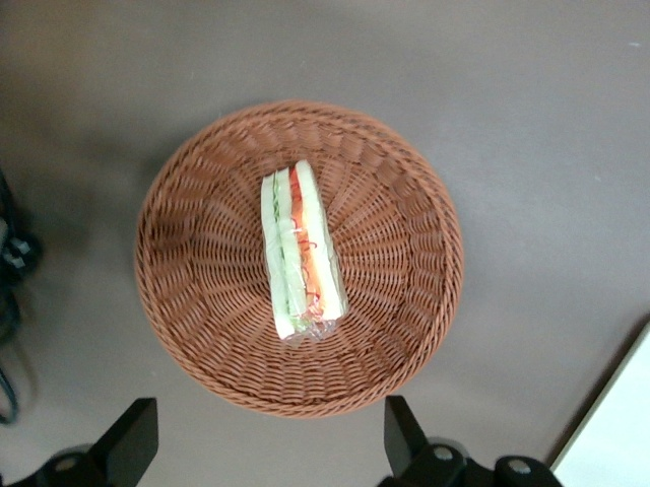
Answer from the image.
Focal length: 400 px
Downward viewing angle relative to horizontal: 78 deg
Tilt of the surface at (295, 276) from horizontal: 40 deg
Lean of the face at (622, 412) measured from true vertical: 86 deg
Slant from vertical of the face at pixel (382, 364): 31 deg
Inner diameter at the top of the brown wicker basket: 27.4 centimeters
